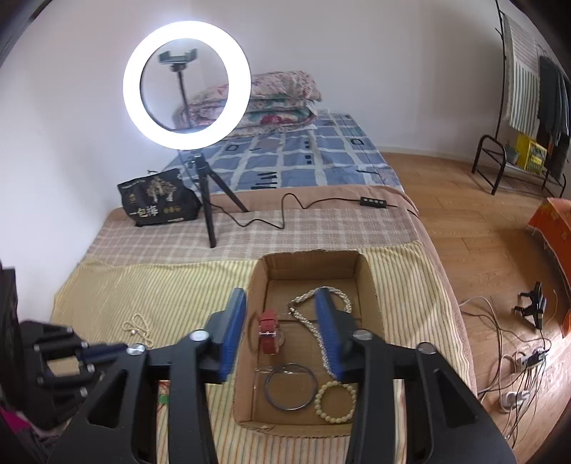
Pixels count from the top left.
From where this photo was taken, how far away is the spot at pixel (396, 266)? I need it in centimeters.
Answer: 36.7
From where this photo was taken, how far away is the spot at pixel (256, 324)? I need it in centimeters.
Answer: 30.0
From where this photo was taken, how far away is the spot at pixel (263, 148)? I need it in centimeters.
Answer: 91.2
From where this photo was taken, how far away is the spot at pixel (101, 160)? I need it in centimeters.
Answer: 56.2
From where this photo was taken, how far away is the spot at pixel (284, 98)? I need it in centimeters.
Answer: 91.4
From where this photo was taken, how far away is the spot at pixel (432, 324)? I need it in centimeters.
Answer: 27.4
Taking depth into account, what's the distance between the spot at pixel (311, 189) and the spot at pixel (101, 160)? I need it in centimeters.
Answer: 74.8
